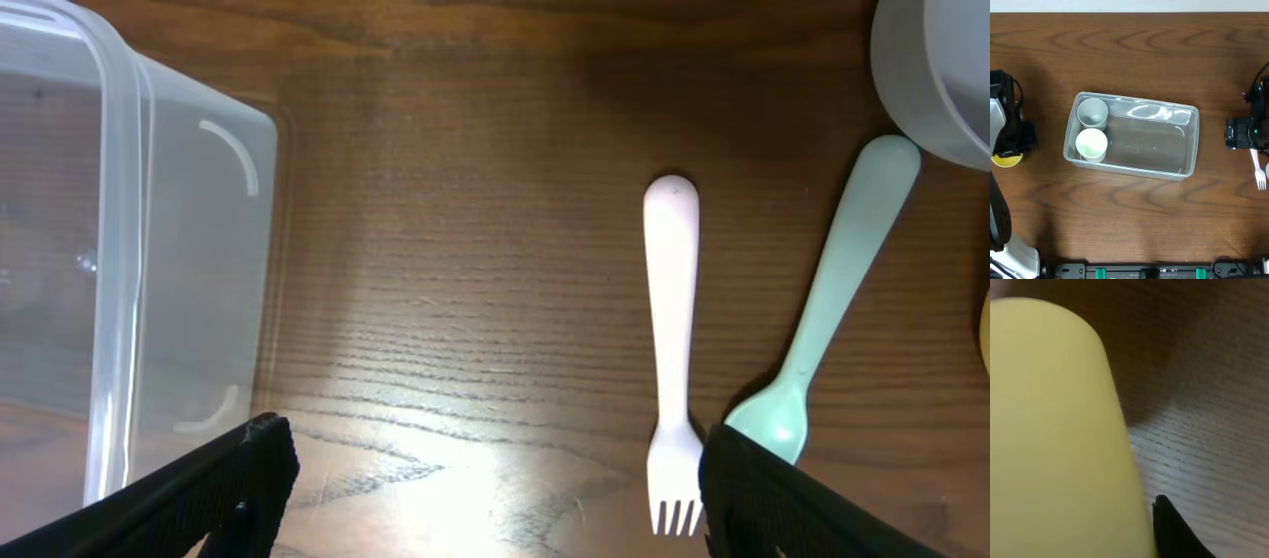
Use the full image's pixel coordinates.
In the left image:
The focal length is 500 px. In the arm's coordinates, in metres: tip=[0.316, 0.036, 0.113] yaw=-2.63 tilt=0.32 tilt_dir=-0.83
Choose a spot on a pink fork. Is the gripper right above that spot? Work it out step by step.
Pink fork: at (671, 341)
Spot straight below the gripper: (513, 322)
Gap right in the picture ≈ 0.066 m
Gap up in the picture ≈ -0.006 m
Picture right, in the arm's axes = (cos(yaw), sin(yaw)) = (cos(-2.63), sin(-2.63)) = (-0.872, -0.490)
Picture up, in the arm's axes = (-sin(yaw), cos(yaw)) = (0.490, -0.872)
Move = gap right × picture right + gap up × picture up = 0.066 × (-0.872, -0.490) + (-0.006) × (0.490, -0.872) = (-0.060, -0.027) m
Goal = tip + move = (0.316, 0.036) + (-0.060, -0.027) = (0.256, 0.009) m
Distance to move = √((-0.060)² + (-0.027)²) = 0.066 m
Lined up (within 0.02 m)? 0.066 ≥ 0.02, so no
